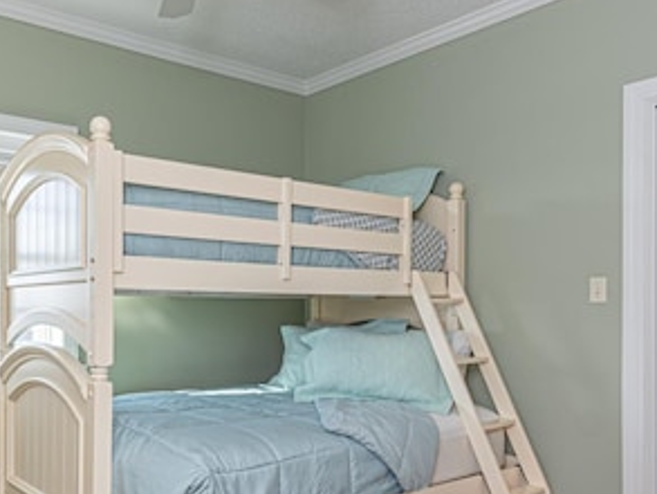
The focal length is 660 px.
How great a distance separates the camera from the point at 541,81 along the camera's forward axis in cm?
327

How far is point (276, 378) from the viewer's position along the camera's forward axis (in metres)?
3.40

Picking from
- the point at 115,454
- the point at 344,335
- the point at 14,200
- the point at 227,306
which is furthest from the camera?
the point at 227,306

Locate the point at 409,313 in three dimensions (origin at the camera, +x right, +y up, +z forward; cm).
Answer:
(39, -35, 341)

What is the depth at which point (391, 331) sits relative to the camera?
3304 mm

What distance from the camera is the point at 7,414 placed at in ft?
8.62

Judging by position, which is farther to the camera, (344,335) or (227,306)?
(227,306)

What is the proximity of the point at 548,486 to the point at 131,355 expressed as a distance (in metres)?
2.08

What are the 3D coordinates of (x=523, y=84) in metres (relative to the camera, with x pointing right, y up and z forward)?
(0.86, 0.72, 3.33)

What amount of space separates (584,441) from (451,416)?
0.59 meters

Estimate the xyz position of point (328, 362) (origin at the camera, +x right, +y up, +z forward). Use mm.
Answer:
(-11, -537, 3029)

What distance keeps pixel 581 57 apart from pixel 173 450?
2.40 meters

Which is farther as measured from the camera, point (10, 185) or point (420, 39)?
point (420, 39)

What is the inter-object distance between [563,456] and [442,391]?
0.62m

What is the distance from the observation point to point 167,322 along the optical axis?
11.4 feet

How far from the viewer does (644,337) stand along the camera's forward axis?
2860 mm

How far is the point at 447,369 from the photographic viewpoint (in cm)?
292

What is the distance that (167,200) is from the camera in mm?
2182

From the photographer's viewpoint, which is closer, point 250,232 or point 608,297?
point 250,232

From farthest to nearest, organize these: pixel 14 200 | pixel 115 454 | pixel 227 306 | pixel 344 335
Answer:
pixel 227 306 → pixel 344 335 → pixel 14 200 → pixel 115 454

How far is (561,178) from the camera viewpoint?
317cm

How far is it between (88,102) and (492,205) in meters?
2.04

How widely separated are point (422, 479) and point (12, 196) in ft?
6.69
